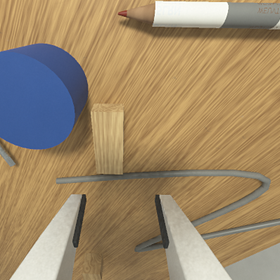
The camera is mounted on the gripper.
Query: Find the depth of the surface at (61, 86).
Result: It's roughly 8.7 cm from the lens.
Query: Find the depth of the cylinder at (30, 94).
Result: It's roughly 8.8 cm from the lens.
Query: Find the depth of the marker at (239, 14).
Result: It's roughly 10.1 cm from the lens.
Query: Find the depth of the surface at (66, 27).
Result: It's roughly 10.5 cm from the lens.
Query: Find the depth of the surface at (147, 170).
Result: It's roughly 17.9 cm from the lens.
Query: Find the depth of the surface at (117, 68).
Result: It's roughly 12.2 cm from the lens.
